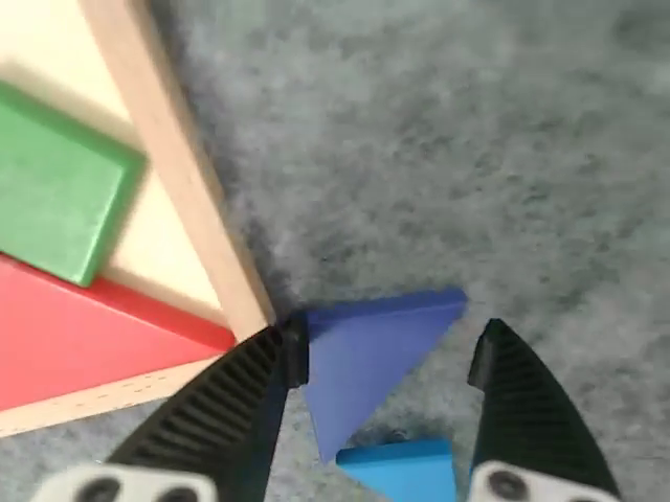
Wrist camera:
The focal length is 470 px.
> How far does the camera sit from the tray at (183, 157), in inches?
4.4 inches
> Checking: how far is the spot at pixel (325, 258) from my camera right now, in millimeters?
132 millimeters
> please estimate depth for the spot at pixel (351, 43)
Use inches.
4.2 inches
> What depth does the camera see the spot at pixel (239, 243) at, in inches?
5.0 inches
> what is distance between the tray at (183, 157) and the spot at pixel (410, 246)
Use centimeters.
6.3 centimeters
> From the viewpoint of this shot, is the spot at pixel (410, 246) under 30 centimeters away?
Yes
